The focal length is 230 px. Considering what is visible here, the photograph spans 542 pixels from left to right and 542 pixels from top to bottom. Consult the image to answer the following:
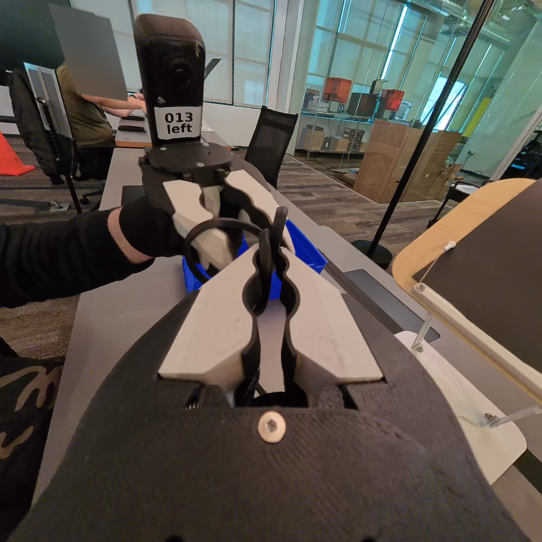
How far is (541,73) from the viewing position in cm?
311.5

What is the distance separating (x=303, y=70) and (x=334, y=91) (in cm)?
73.6

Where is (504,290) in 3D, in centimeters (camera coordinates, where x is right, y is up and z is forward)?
(30.1, -2.5, 29.3)

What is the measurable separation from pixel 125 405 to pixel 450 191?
219.4 centimetres

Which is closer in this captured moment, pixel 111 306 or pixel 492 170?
pixel 111 306

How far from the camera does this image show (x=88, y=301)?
460 millimetres

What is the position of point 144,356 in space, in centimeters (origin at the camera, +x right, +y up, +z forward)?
(-3.8, -2.6, 6.8)

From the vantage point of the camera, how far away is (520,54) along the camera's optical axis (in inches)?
135.37

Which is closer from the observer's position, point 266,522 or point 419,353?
point 266,522

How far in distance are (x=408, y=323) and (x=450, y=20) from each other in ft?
20.932

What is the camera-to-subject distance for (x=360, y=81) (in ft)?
15.424

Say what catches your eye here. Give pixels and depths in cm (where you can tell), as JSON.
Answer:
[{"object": "seated person", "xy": [88, 123], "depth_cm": 163.9}, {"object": "black cord", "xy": [265, 264]}, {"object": "blue bin", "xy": [305, 249], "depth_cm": 57.2}]

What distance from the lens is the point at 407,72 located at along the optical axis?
15.051ft

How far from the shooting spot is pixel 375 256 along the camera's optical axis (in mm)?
1968

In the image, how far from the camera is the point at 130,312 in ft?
1.486

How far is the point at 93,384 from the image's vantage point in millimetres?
342

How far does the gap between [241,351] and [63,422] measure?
394 millimetres

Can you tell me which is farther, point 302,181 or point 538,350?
point 302,181
